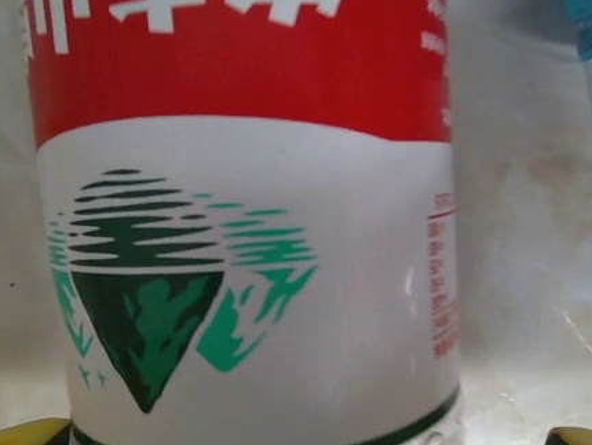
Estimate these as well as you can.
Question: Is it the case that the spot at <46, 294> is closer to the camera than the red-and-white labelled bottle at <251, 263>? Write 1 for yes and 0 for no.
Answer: 0

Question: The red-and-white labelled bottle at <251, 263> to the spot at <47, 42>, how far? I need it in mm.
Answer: 38 millimetres

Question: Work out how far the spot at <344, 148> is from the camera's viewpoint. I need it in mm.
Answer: 64 millimetres

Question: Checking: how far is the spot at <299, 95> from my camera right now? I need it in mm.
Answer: 62 millimetres

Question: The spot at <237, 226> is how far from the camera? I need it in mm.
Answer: 62 millimetres

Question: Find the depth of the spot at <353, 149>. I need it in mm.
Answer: 64 millimetres

